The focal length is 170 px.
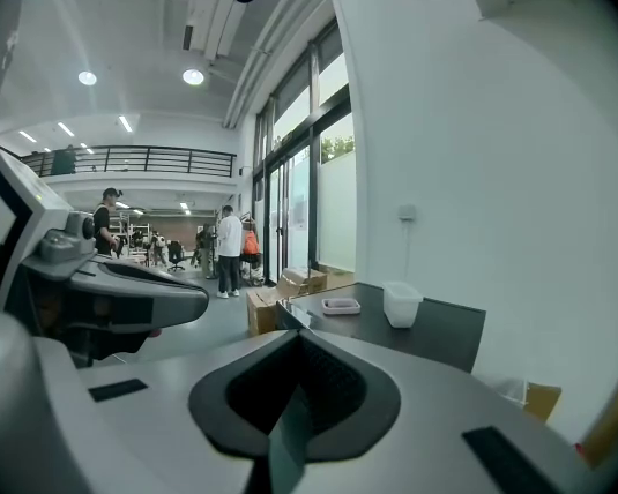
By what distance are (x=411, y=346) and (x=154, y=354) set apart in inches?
80.95

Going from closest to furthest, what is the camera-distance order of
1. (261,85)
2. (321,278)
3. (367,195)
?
(367,195) → (321,278) → (261,85)

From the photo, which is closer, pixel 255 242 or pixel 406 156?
pixel 406 156

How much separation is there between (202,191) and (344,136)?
4.306 m

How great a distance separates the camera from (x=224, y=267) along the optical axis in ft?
9.151

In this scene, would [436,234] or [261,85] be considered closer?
[436,234]

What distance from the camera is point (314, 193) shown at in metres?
2.197

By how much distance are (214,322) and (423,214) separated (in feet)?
7.782

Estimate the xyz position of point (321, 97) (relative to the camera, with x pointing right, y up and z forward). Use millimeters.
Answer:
(201, 2079, 1990)

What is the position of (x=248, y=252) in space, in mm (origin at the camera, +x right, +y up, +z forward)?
(-1143, -102, 3218)

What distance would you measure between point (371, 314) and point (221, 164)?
5.548 metres

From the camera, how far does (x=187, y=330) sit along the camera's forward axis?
1.662m

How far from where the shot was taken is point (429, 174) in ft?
2.722

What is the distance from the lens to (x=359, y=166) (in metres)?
1.207

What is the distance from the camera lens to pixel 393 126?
963mm

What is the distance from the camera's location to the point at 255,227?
3670 mm

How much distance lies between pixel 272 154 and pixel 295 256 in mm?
2061

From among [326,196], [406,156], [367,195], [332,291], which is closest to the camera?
[332,291]

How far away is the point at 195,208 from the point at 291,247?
4431mm

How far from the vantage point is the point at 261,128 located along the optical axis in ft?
13.201

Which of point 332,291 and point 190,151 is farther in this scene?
point 190,151

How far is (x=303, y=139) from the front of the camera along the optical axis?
2.365 meters

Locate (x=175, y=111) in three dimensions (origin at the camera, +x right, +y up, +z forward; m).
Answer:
(-3.669, 3.778, 3.312)
